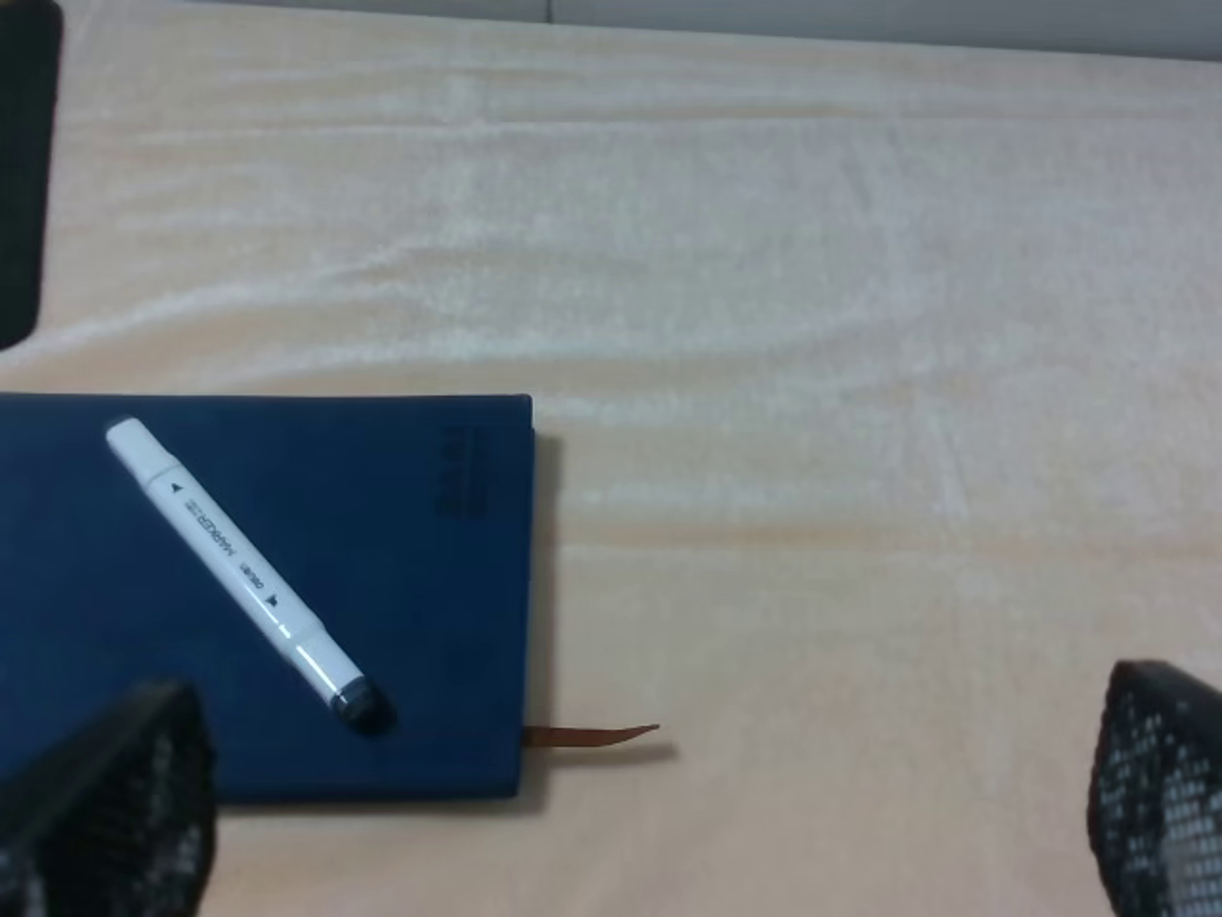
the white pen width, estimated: 1.5cm
